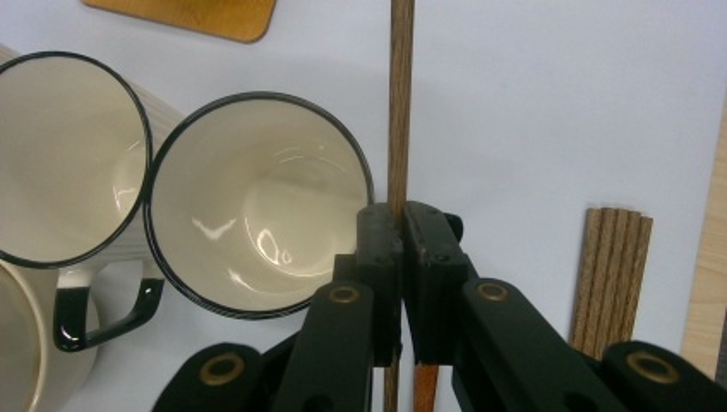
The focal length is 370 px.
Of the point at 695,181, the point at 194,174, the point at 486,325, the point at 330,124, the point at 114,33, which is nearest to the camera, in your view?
the point at 486,325

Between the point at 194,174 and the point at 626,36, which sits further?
the point at 626,36

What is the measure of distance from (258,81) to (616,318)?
26.5cm

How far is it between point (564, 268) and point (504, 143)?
0.279 ft

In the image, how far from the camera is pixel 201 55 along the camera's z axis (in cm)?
24.9

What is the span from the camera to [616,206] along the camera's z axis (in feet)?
0.745

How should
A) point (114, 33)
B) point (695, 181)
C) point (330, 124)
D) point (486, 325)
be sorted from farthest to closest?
point (114, 33)
point (695, 181)
point (330, 124)
point (486, 325)

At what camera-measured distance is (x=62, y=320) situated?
0.157 m

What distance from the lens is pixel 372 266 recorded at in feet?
0.269

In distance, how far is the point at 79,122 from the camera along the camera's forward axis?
19.5cm

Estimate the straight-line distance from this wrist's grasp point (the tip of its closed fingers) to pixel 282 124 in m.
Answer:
0.086

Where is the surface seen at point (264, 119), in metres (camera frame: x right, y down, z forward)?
(-0.043, -0.038, 0.164)

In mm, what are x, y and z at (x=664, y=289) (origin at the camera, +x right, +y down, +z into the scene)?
(182, 50, 223)

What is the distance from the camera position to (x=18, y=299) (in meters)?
0.174

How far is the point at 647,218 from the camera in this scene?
0.219 m

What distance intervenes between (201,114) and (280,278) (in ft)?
0.366

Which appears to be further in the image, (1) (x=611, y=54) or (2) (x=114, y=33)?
(2) (x=114, y=33)

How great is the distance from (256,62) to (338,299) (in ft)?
0.711

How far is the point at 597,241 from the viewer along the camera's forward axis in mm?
222

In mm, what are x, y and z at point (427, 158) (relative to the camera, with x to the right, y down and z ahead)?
(41, -30, 235)

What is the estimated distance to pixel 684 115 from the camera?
229mm

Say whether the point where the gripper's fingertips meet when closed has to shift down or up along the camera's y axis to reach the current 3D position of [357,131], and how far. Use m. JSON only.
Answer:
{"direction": "up", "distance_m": 0.055}

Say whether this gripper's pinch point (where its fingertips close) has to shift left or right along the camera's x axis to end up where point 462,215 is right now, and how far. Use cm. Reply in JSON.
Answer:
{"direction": "right", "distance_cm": 5.3}

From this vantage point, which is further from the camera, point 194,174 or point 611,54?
point 611,54

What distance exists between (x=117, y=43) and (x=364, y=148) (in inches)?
7.30

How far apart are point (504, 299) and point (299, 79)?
21.1 centimetres

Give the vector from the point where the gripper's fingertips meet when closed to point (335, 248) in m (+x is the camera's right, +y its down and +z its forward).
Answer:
(-0.026, 0.019, 0.118)
